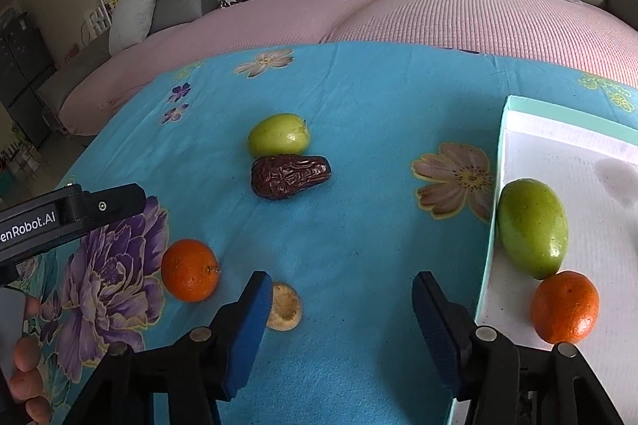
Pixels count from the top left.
Query: If the robot turned its wrist camera as little as possible so that the green fruit @ 531,221 just slipped out of view, would it turn right or left?
Result: left
Query: Suppose a camera move to centre the green fruit @ 531,221 is too small. Which side of centre will the green fruit @ 531,221 still be on, left or right?
Result: right
